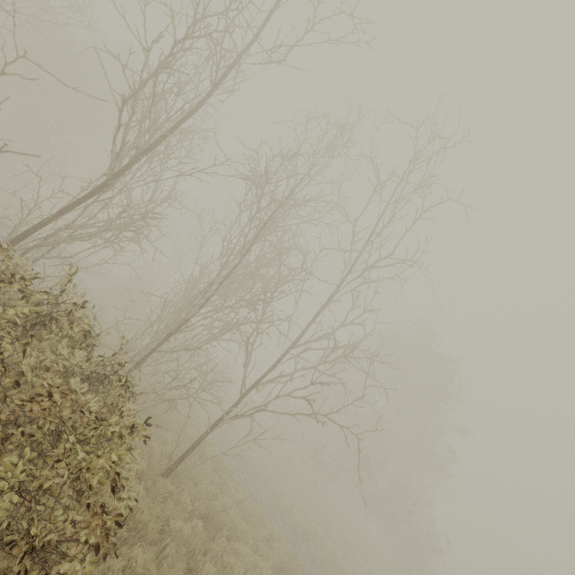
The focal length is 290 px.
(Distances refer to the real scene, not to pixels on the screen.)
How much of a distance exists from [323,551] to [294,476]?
8.58 metres

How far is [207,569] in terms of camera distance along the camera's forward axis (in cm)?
683

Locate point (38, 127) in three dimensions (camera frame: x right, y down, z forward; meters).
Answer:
(-17.13, -11.02, 19.75)

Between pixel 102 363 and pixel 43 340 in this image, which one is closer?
pixel 43 340

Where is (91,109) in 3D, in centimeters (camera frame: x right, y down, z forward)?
(-1510, -1371, 2211)

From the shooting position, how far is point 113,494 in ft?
13.2

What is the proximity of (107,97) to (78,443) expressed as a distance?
2869 cm

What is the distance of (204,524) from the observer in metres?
9.23

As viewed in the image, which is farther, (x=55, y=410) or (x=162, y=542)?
(x=162, y=542)

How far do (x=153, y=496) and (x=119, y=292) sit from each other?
2022 cm

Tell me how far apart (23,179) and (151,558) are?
27792 millimetres

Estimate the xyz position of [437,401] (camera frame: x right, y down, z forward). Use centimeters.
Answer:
(1398, 1062, 2688)

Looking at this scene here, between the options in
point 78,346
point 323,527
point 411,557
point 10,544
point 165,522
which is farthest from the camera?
point 411,557

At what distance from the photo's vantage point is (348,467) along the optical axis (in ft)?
74.1

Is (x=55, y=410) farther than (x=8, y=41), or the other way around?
(x=8, y=41)

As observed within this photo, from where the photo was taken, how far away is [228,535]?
9695 mm

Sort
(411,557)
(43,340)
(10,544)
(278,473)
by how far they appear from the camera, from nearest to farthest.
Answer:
(10,544) < (43,340) < (278,473) < (411,557)

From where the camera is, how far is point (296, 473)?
76.3 feet

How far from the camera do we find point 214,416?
66.0 ft

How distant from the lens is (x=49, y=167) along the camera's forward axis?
23.5 m

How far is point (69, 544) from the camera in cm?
441

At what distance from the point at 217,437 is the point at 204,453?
5.22 m
